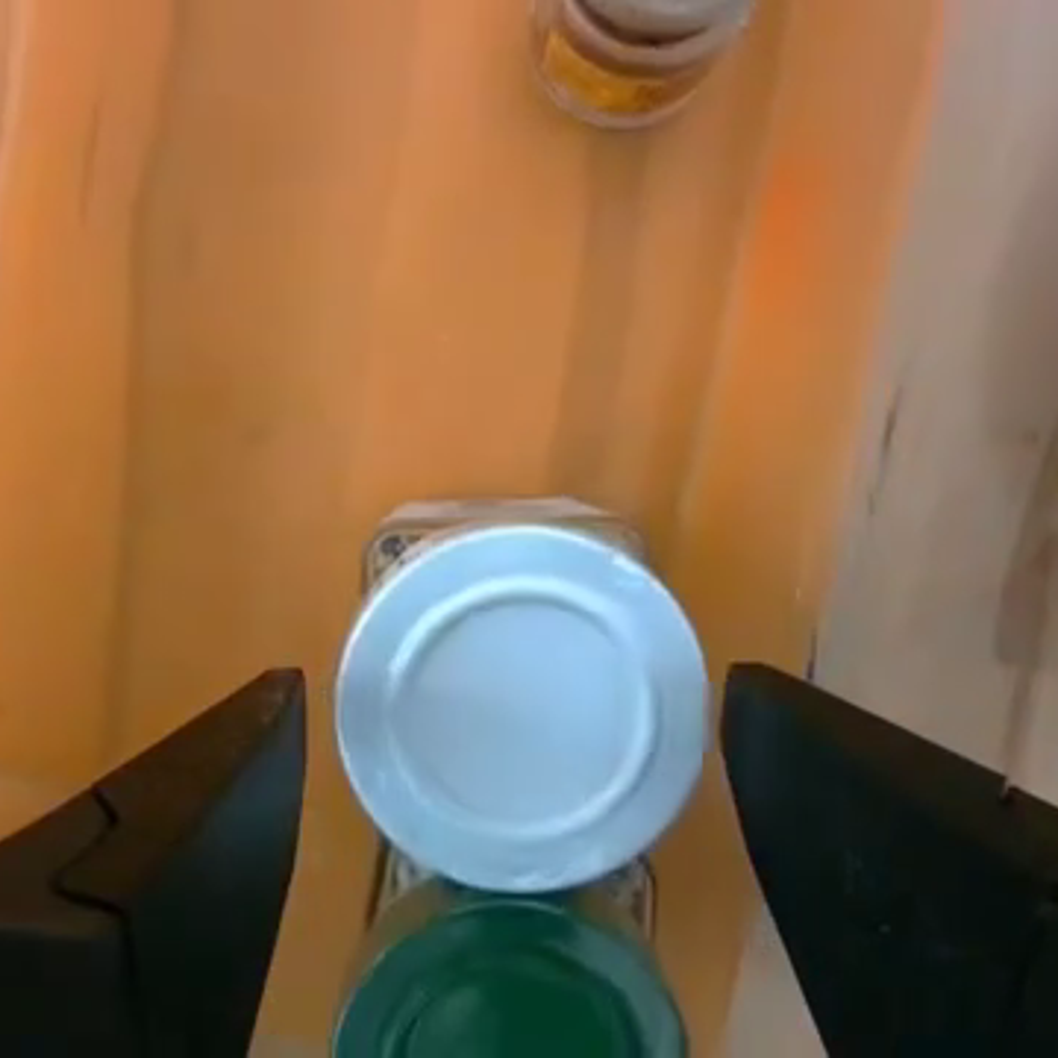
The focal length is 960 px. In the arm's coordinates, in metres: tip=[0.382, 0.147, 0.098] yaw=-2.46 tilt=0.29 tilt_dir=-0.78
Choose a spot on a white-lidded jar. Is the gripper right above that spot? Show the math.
White-lidded jar: pixel (524, 700)
Going straight down, the gripper lands at: (516, 701)
Error right in the picture: about 0.001 m
Error up in the picture: about 0.001 m
Picture right, in the arm's axes = (cos(yaw), sin(yaw)) = (cos(-2.46), sin(-2.46)) = (-0.777, -0.630)
Picture up, in the arm's axes = (-sin(yaw), cos(yaw)) = (0.630, -0.777)
Move = error right * picture right + error up * picture up = 0.001 * (-0.777, -0.630) + 0.001 * (0.630, -0.777) = (0.000, -0.001) m
New position = tip + move = (0.382, 0.147) + (0.000, -0.001) = (0.382, 0.146) m
Length of the move = sqrt(0.000^2 + (-0.001)^2) = 0.001 m
Lined up (within 0.02 m)? 0.001 < 0.02, so yes
